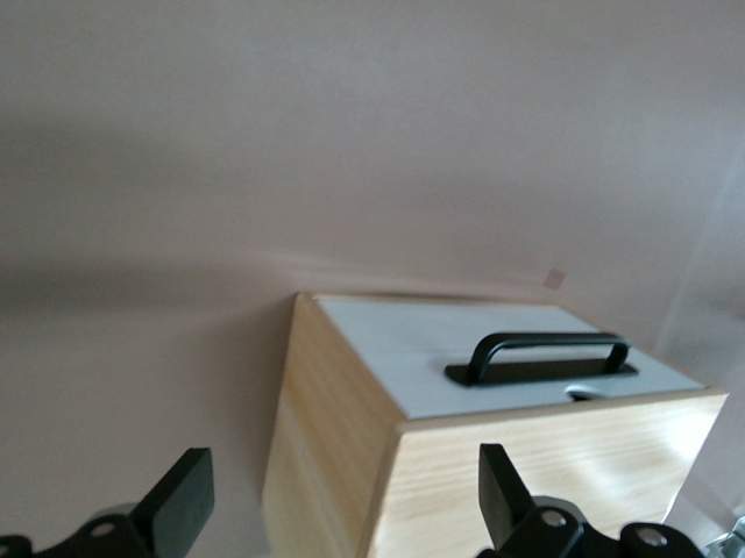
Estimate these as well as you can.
Before approaching the handle, how far must I move horizontally and vertically to be lined up? A rough figure will do.
Answer:
9 cm right, 1 cm up.
Suppose you drive the end effector forward by 30 cm. Would you still come up short of the handle? Reply YES or NO.
Answer:
NO.
